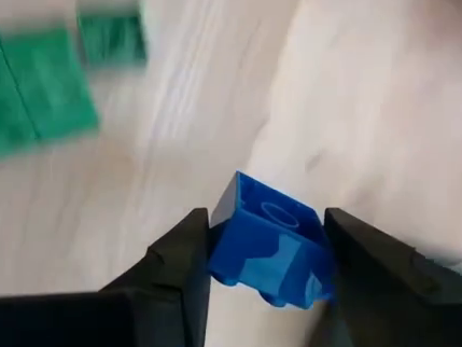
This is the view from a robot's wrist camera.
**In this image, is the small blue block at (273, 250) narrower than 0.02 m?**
Nope

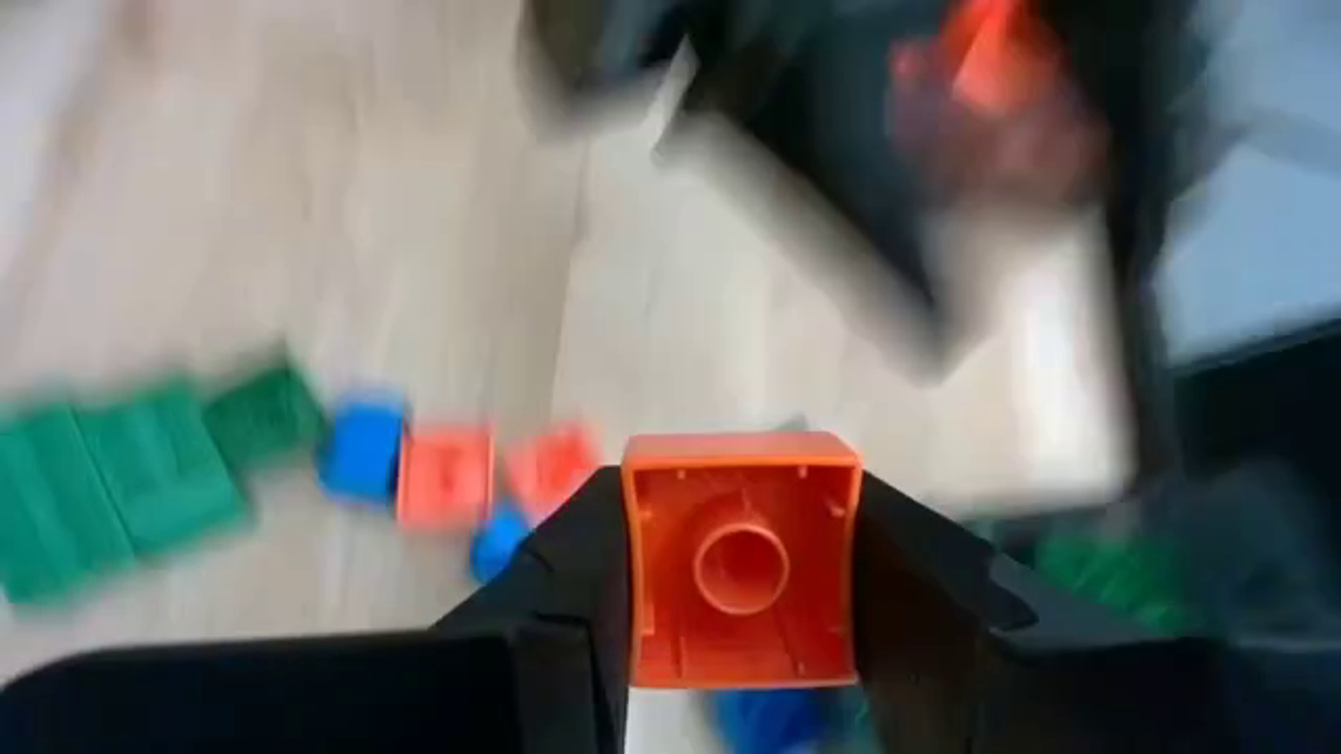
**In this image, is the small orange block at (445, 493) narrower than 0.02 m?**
Nope

